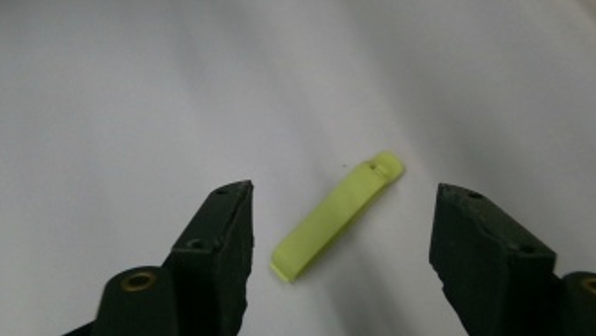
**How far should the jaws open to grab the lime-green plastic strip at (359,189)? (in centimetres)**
1.4cm

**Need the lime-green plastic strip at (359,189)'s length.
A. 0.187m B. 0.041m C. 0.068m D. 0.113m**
C.

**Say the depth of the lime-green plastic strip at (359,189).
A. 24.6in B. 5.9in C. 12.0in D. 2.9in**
B.

